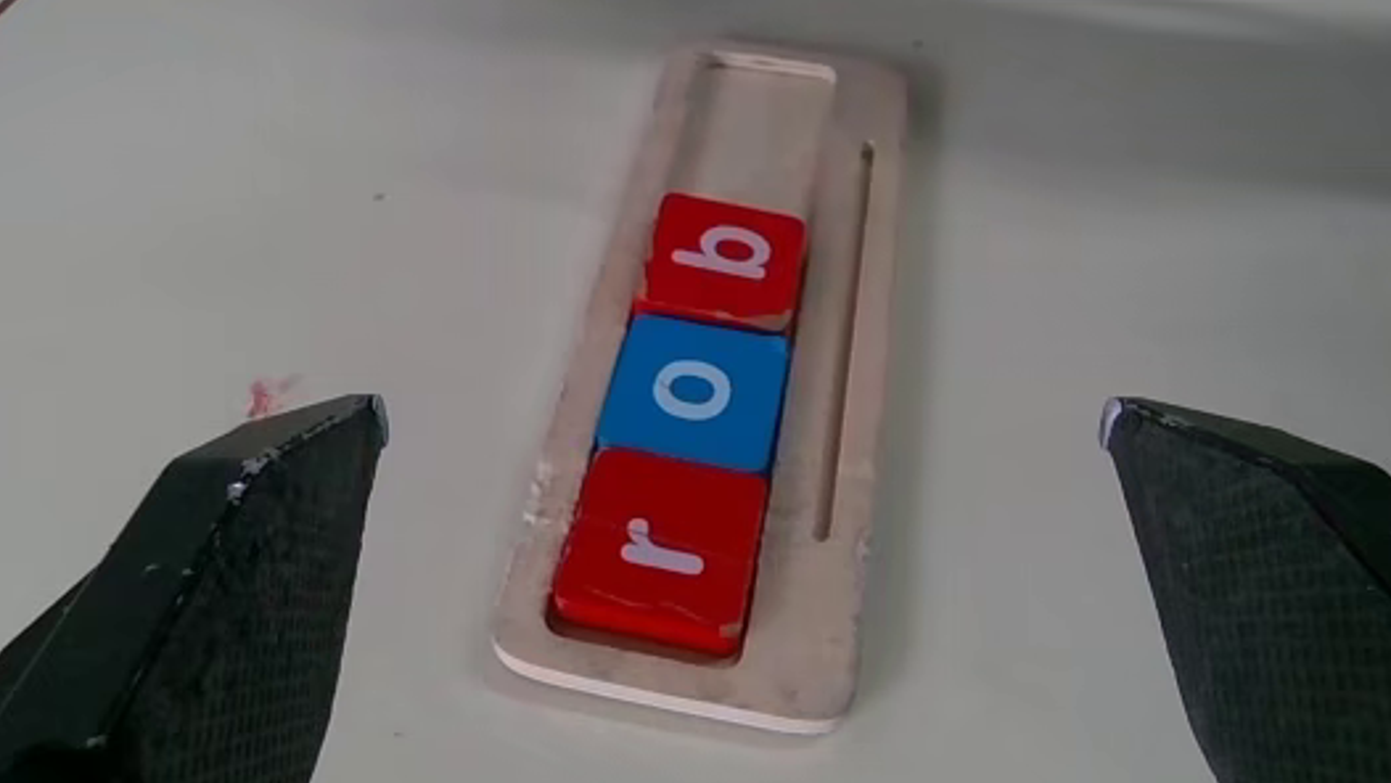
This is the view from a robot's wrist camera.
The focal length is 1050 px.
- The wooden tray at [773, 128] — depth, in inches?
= 9.5
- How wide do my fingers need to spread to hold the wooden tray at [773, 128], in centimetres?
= 5.8
